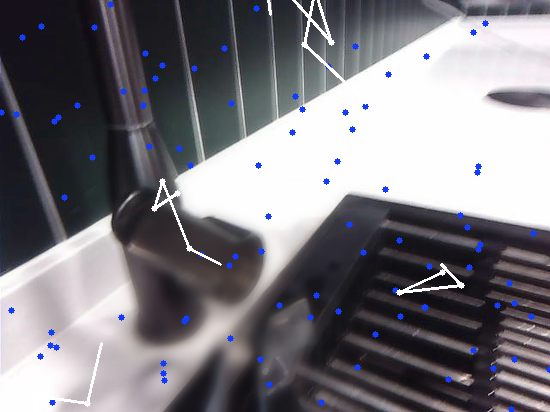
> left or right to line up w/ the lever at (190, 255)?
left
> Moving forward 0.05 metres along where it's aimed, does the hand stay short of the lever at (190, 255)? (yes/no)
yes
